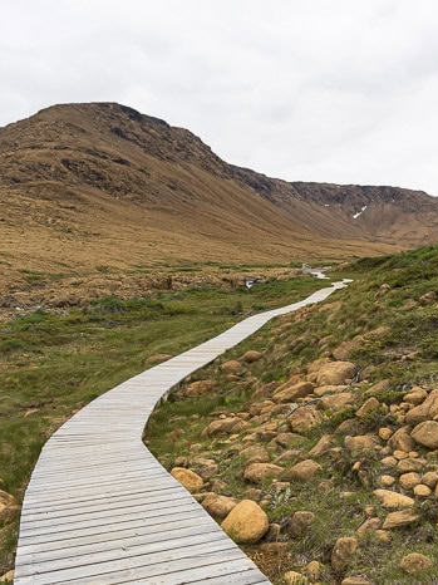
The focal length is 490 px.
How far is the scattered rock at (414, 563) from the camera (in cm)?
455.5
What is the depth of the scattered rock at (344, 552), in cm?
501.2
